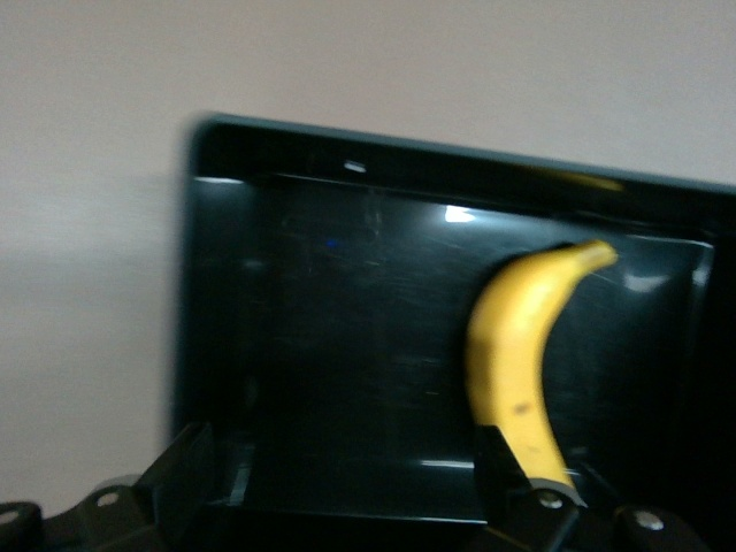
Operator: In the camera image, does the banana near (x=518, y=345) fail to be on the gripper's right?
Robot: no
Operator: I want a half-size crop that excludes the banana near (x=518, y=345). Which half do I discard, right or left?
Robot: right
